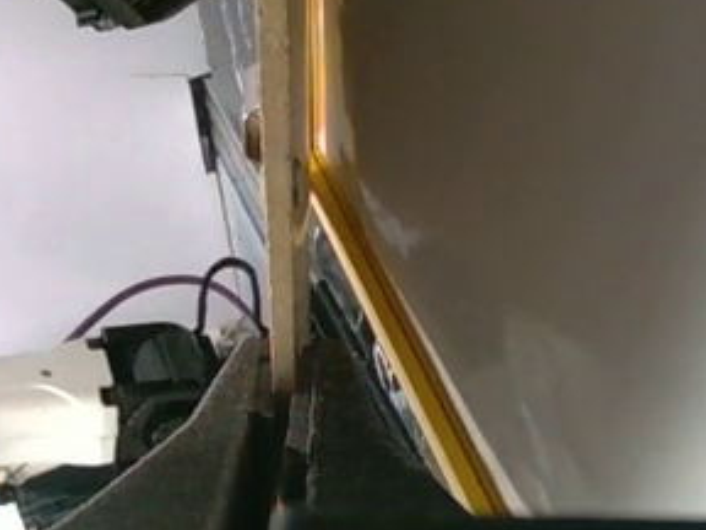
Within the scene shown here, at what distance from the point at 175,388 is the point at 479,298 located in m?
0.30

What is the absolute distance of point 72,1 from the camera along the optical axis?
43.8 cm

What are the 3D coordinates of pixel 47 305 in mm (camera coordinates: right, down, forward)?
(-285, 37, 990)

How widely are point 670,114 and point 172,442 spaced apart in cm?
16.8

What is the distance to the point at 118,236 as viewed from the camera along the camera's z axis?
3.195 ft

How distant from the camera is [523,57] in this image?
11.71 inches

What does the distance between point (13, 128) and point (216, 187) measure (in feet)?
0.64

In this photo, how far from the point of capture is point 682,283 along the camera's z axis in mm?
251

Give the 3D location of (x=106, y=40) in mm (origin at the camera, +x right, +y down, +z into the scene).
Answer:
(-199, -182, 851)

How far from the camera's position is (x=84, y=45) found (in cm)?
84.9

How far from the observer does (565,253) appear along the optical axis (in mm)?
308

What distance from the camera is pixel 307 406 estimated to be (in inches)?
4.46

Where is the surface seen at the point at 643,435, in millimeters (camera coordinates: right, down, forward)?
(79, 46, 292)

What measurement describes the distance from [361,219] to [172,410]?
0.702 ft

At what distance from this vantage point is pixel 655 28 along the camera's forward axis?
0.23 metres

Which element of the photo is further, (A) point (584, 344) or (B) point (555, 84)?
(A) point (584, 344)

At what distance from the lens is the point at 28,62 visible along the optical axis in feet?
2.75

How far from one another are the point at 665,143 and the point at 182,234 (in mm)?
791

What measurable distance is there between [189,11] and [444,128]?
54.9 centimetres
